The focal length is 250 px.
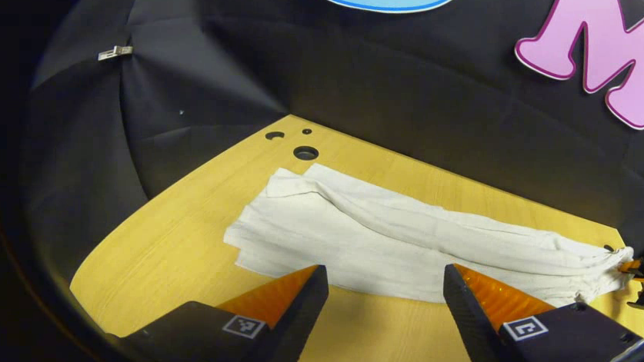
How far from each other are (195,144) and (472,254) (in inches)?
29.49

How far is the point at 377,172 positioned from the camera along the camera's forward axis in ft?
1.61

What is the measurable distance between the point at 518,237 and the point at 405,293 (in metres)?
0.28

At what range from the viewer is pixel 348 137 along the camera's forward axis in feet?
1.92

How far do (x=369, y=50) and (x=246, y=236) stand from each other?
39.5 centimetres

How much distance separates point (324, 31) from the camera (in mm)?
379

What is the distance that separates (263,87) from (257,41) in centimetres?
14.1

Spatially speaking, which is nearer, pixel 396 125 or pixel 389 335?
pixel 389 335

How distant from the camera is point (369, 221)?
0.37m

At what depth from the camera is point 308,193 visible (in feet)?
1.38

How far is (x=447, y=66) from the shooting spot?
1.060ft

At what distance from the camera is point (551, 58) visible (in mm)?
204

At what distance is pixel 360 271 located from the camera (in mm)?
302

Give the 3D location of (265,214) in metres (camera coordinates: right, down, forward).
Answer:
(-0.090, 0.059, 0.374)

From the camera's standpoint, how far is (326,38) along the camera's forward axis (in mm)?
388

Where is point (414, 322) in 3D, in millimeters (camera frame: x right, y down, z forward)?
(97, 202, 242)

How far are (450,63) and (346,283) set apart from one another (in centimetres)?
40.6

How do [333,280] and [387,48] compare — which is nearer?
[333,280]

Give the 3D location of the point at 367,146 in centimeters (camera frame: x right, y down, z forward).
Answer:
(10.5, -9.2, 56.5)

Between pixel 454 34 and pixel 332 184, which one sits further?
pixel 332 184

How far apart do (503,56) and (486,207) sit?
13.43 inches
